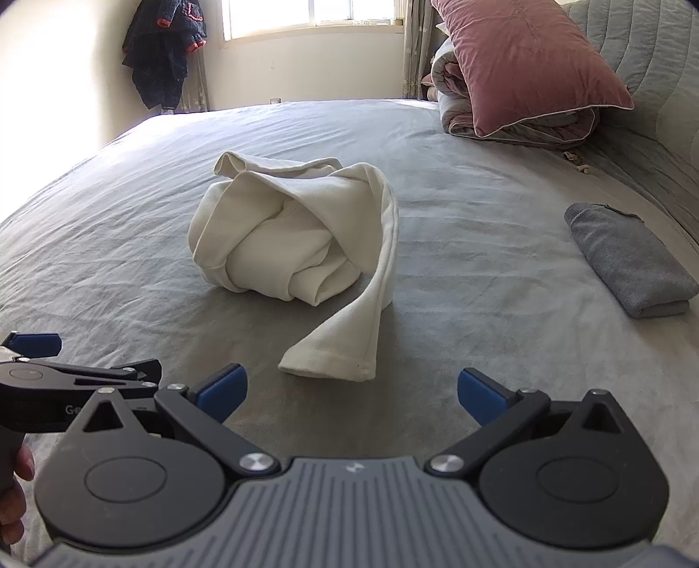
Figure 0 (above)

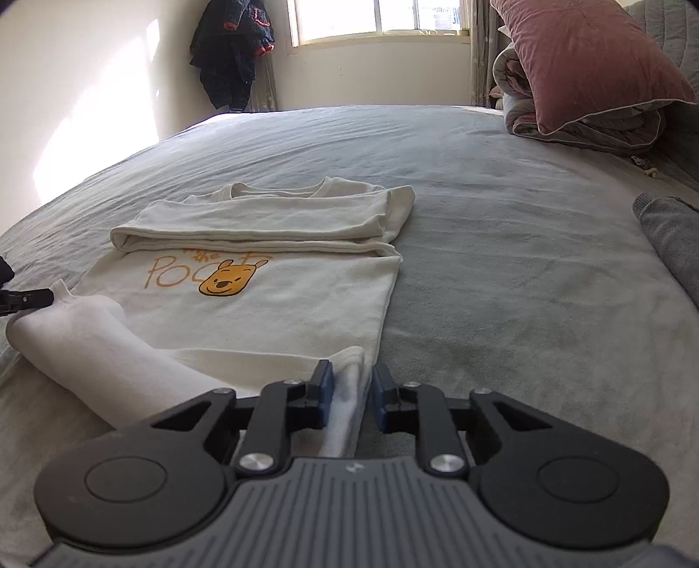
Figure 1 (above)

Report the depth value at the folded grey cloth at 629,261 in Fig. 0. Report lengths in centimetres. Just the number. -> 28.8
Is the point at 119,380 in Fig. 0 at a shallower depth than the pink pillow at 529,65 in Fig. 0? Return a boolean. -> true
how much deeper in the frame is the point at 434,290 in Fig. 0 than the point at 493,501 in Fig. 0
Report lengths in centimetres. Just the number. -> 27.2
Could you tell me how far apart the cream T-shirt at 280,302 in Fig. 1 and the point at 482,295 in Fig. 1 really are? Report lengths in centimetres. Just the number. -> 14.1
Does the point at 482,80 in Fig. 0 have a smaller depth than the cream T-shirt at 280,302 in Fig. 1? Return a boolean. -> false
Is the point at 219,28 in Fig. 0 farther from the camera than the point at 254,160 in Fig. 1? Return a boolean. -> true
